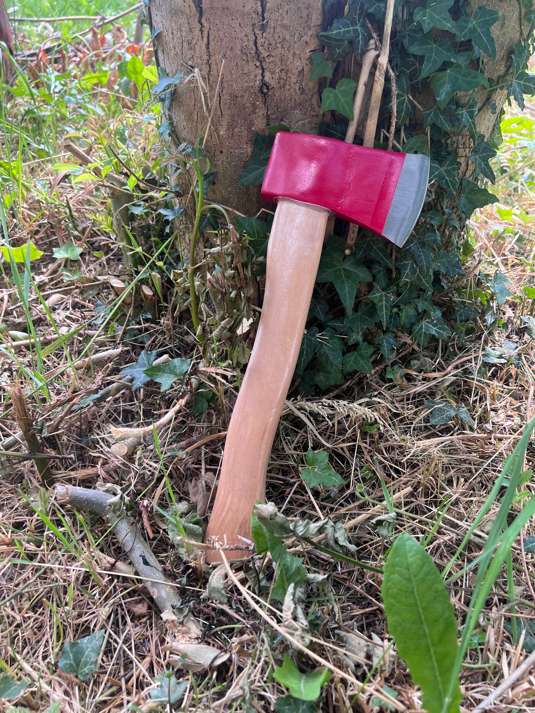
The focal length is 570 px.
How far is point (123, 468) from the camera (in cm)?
53.3
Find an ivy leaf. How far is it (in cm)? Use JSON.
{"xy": [342, 272], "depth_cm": 55.9}
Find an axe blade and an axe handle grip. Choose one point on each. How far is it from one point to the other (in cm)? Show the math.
Axe blade: pixel (349, 181), depth ≈ 48.9 cm
Axe handle grip: pixel (268, 366), depth ≈ 49.8 cm
Difference across the image ≈ 17.3 cm
Depth difference = 49.8 − 48.9 = 0.9 cm
Distance = √(difference across the image² + depth difference²) = √(17.3² + 0.9²) = 17.3 cm
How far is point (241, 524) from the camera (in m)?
0.48
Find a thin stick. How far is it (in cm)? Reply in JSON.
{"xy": [361, 88], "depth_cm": 50.2}
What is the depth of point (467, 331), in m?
0.64
